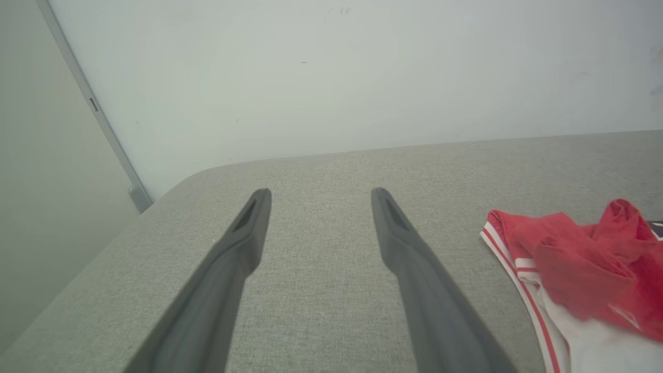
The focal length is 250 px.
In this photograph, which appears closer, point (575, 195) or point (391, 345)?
point (391, 345)

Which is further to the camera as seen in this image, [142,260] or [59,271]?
[59,271]

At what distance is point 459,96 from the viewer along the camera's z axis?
2.001 feet

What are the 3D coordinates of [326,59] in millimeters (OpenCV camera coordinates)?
(-14, -285, 599)

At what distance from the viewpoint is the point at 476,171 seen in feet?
1.18

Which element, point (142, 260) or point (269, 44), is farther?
point (269, 44)

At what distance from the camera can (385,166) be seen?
0.42 m

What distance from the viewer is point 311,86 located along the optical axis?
633 mm

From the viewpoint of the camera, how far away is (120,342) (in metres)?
0.22

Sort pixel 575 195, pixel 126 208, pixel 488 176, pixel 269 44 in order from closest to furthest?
pixel 575 195 < pixel 488 176 < pixel 269 44 < pixel 126 208

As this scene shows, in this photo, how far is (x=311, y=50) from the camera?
0.59 metres

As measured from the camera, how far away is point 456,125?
0.65 metres

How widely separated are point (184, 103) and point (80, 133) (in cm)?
30.1

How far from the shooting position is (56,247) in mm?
598

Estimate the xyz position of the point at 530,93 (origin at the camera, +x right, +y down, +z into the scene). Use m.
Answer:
(0.477, -0.207, 0.593)

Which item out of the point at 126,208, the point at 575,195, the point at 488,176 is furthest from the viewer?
the point at 126,208

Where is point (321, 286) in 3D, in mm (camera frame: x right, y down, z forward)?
(-10, 101, 236)

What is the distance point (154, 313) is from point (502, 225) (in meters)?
0.35

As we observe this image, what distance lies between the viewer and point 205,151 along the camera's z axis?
76.8cm

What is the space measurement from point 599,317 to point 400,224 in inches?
8.16

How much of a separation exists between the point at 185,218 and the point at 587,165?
58.2cm

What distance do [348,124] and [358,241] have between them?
1.470 ft

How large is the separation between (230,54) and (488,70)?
61.6 centimetres
